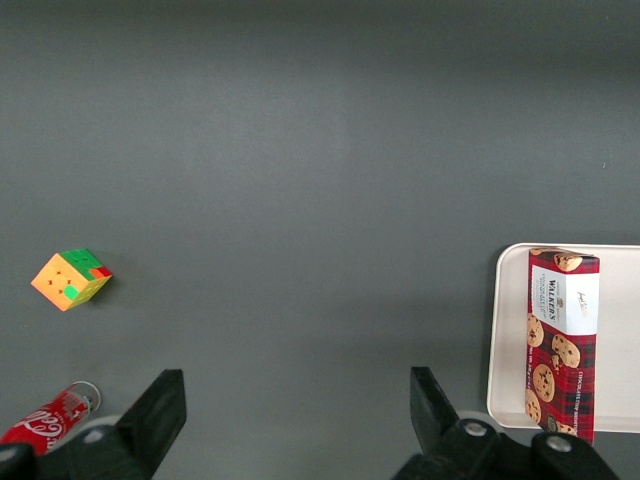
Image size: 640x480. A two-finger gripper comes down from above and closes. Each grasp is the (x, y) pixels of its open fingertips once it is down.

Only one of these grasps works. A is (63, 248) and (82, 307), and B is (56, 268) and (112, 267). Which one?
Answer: A

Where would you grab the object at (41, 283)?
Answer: [[65, 247], [86, 307]]

